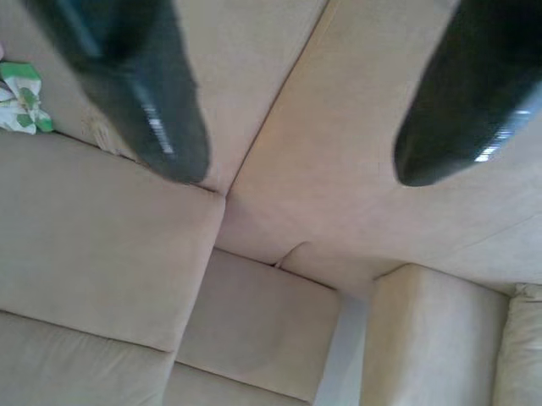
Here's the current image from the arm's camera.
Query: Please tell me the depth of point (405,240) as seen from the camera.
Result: 32.7 inches
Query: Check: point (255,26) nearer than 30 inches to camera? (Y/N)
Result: Y
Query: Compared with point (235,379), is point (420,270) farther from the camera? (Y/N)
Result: Y
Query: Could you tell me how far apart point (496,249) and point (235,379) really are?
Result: 27.2 inches
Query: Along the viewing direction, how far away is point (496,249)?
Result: 31.7 inches
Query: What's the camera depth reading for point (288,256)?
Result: 36.9 inches
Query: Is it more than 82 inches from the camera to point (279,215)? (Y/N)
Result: N
